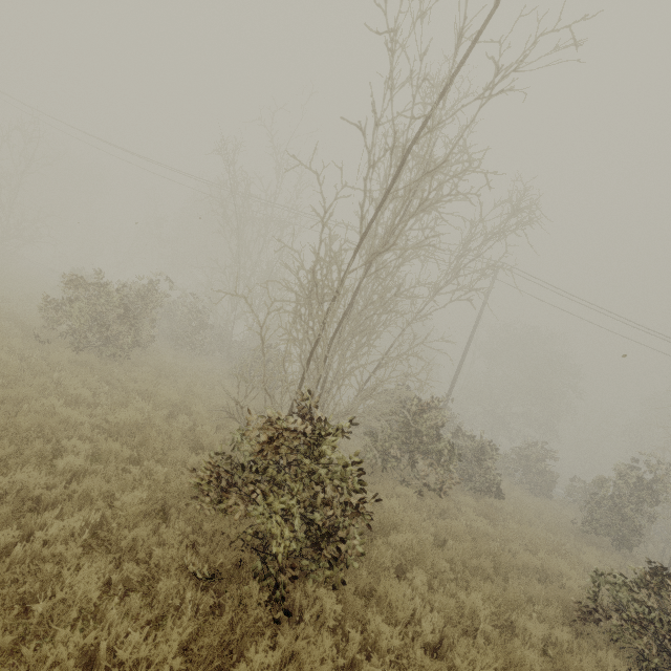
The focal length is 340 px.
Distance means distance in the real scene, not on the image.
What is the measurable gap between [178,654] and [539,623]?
657 centimetres

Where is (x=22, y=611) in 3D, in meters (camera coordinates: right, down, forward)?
(-2.99, 2.64, 3.21)

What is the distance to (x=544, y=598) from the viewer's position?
7.04 m

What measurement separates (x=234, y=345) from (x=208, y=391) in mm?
9594

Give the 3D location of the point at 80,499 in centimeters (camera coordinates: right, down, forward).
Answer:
(-340, 219, 447)

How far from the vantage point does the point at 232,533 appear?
4754mm

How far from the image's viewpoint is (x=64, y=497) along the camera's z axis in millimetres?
4500

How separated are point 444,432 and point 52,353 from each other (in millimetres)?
20408

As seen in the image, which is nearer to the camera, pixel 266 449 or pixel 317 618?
pixel 266 449

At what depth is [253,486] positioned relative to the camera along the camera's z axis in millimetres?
4520

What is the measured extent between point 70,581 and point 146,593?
1.01 m

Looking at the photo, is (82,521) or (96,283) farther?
(96,283)

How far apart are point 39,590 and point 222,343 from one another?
20.1 meters

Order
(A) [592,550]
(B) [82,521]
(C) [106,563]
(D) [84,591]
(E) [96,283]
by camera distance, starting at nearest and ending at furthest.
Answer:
1. (D) [84,591]
2. (C) [106,563]
3. (B) [82,521]
4. (E) [96,283]
5. (A) [592,550]

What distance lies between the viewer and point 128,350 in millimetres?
12664

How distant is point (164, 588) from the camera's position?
147 inches

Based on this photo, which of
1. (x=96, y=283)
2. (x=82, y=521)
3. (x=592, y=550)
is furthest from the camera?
(x=592, y=550)

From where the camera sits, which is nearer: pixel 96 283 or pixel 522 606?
pixel 522 606

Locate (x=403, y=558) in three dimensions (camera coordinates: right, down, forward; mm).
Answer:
(1303, 4293, 6465)

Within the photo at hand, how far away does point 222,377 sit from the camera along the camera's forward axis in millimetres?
16828

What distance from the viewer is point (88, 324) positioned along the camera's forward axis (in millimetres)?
11758

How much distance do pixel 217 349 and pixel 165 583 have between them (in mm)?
19195
